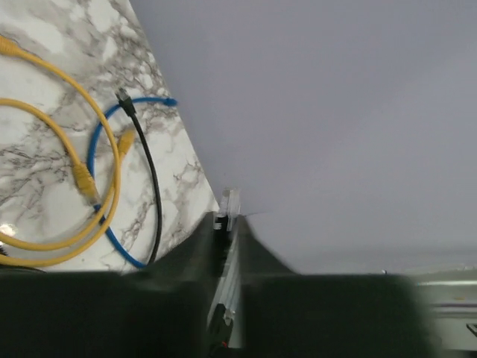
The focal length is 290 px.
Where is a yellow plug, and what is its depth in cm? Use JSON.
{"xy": [85, 182], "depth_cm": 29.0}
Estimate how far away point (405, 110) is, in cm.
44.6
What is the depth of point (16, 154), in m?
0.241
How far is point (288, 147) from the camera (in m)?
0.526
